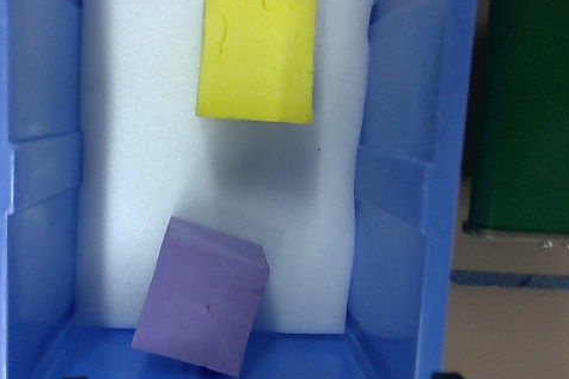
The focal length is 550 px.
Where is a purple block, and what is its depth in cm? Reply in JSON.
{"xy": [203, 293], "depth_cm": 28.9}
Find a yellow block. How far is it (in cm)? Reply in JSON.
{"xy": [257, 54], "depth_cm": 26.9}
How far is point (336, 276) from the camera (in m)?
0.34
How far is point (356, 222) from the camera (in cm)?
33.6
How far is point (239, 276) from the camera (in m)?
0.29
